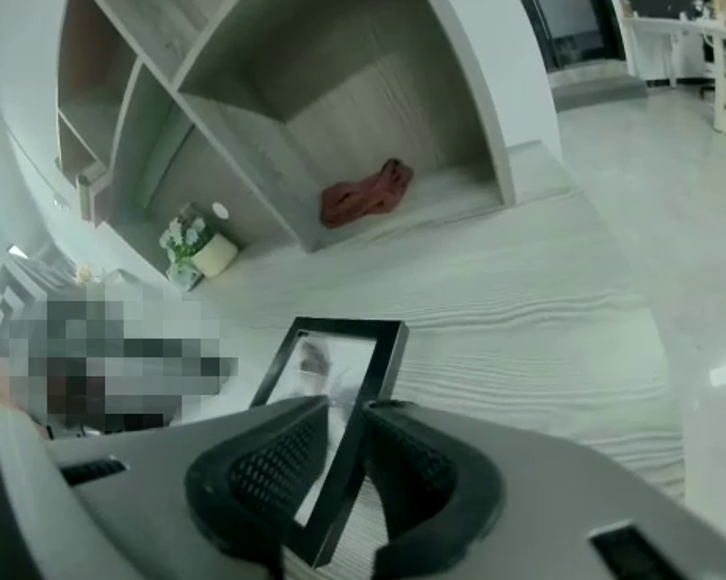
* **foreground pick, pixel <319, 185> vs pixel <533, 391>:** Pixel <533, 391>
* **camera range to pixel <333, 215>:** 0.34 meters
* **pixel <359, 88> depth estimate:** 0.25 meters
